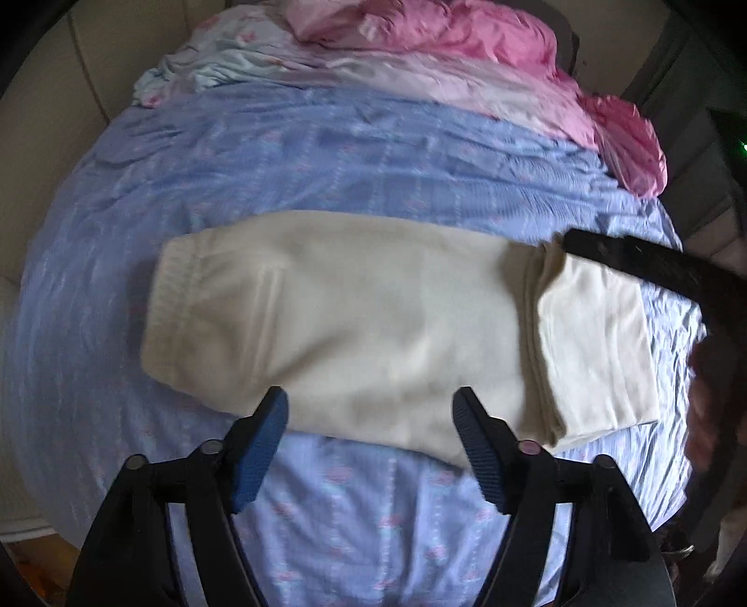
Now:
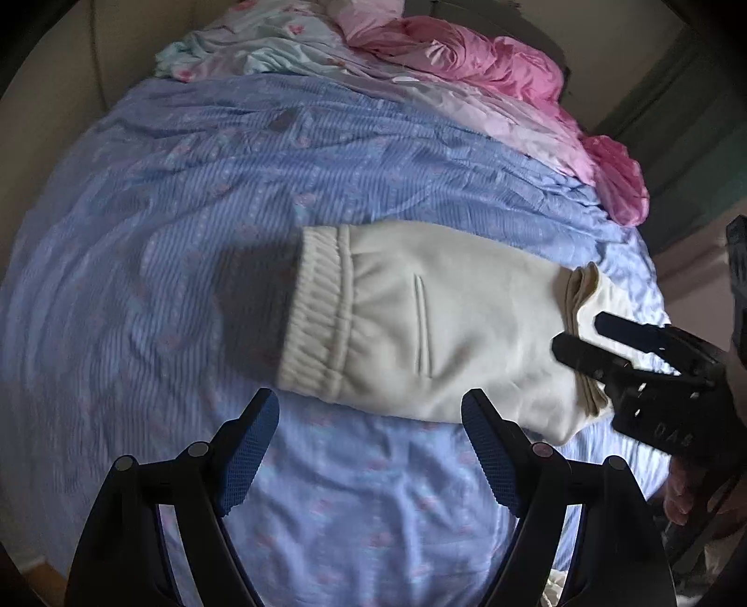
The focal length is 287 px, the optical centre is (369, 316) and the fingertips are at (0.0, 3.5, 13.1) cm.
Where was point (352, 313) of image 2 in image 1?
[189, 313]
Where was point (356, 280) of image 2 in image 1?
[201, 281]
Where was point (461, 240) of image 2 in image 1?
[337, 223]
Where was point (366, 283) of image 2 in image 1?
[208, 284]
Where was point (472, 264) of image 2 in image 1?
[358, 250]
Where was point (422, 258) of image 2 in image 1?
[288, 250]
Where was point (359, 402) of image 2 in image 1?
[197, 396]
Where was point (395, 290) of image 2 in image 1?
[236, 288]
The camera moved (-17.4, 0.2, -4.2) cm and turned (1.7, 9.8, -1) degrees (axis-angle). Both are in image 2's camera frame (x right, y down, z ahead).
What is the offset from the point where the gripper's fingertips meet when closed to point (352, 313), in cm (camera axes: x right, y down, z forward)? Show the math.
Match in image 1: (189, 313)
Lens distortion: too large to triangulate
Estimated depth ≈ 22.6 cm
Right of the camera = (x − centre x) × depth / focal length = (352 − 369) × 22.6 / 287 = -1.3 cm
Down from the camera = (y − centre y) × depth / focal length = (313 − 316) × 22.6 / 287 = -0.2 cm
Offset = (right, down, depth) − fingertips = (-1.3, -0.2, 22.6) − (0.0, 3.5, 13.1) = (-1.3, -3.7, 9.5) cm
Would closing now pinch that exact spot? no
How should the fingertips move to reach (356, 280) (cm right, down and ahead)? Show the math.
Match in image 1: (201, 281)
Lens distortion: too large to triangulate
Estimated depth ≈ 23.7 cm
Right of the camera = (x − centre x) × depth / focal length = (356 − 369) × 23.7 / 287 = -1.1 cm
Down from the camera = (y − centre y) × depth / focal length = (280 − 316) × 23.7 / 287 = -3.0 cm
Offset = (right, down, depth) − fingertips = (-1.1, -3.0, 23.7) − (0.0, 3.5, 13.1) = (-1.1, -6.5, 10.6) cm
Would closing now pinch that exact spot? no
